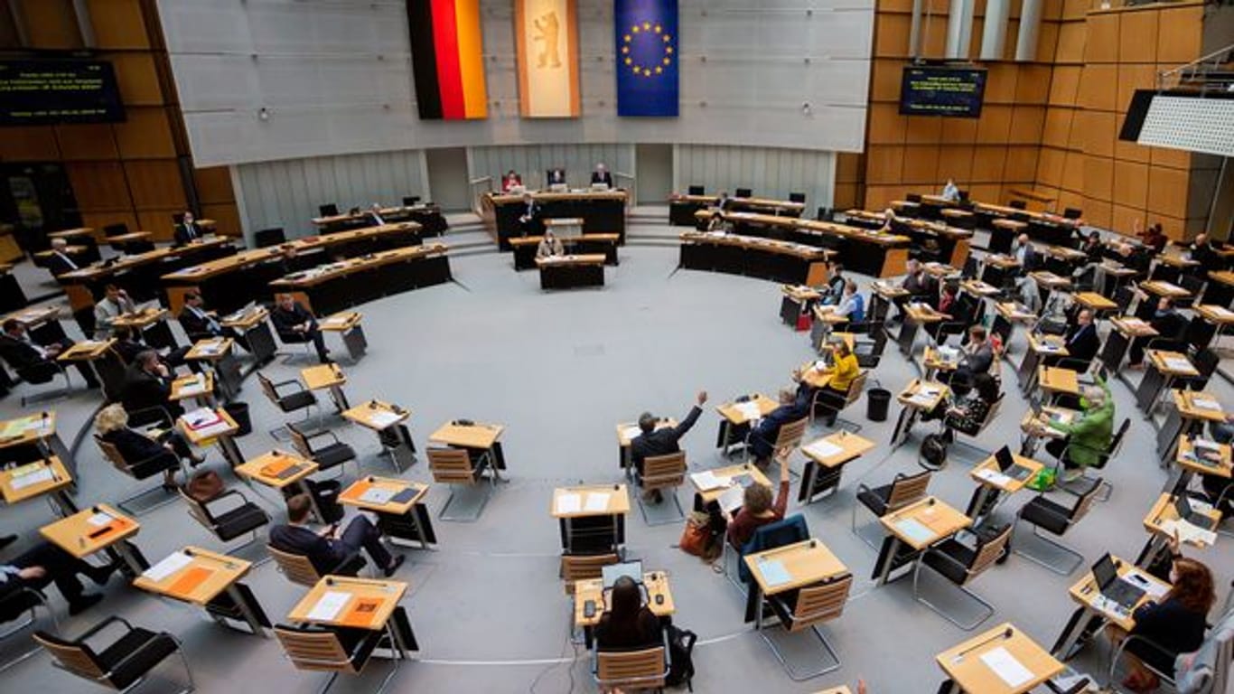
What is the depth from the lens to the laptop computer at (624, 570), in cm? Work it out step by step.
Edge pixels: (601, 578), (643, 570)
Real size parallel to the image plane ~ 35.3 cm
Apparent size = sqrt((643 - 601)**2 + (578 - 570)**2) = 43 px
Focal length ~ 660 px
Depth = focal length * real size / apparent size = 660 * 35.3 / 43 = 541.8 cm
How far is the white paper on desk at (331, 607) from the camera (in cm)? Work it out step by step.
Edge pixels: (306, 617), (352, 594)
Real size parallel to the image plane ~ 39.8 cm
Apparent size = sqrt((352 - 306)**2 + (617 - 594)**2) = 51 px
Depth = focal length * real size / apparent size = 660 * 39.8 / 51 = 515.1 cm
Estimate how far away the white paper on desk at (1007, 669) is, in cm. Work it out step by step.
Edge pixels: (988, 650), (1024, 683)
Real size parallel to the image plane ~ 33.8 cm
Apparent size = sqrt((1024 - 988)**2 + (683 - 650)**2) = 49 px
Depth = focal length * real size / apparent size = 660 * 33.8 / 49 = 455.3 cm
